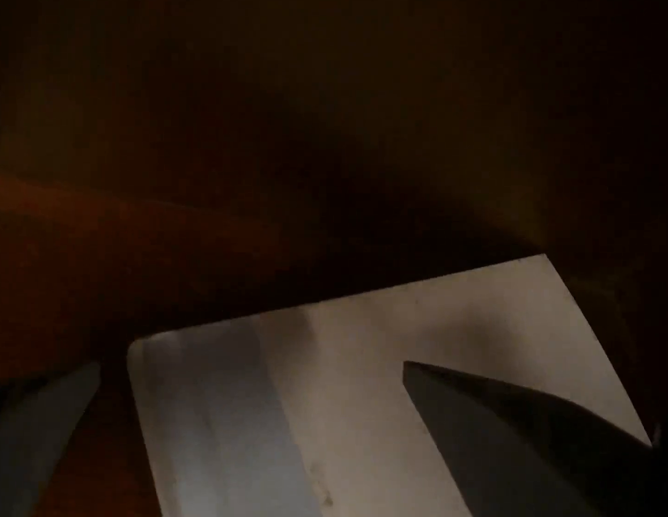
1. how far away is pixel [570, 56] from the camera in this shot
13.7 centimeters
2. camera distance: pixel [281, 12] less than pixel [459, 157]? Reply YES or NO.
YES
3. Pixel [519, 61]: less than 7 centimeters from camera? Reply YES or NO.
NO
4. Find the depth of pixel [57, 328].
13.0 centimeters
5. How far is pixel [393, 100] from where the picture was taken?
14.5 centimeters
6. Let me know whether pixel [526, 90] is farther from the camera than 8.9 centimeters. Reply YES or NO.
YES
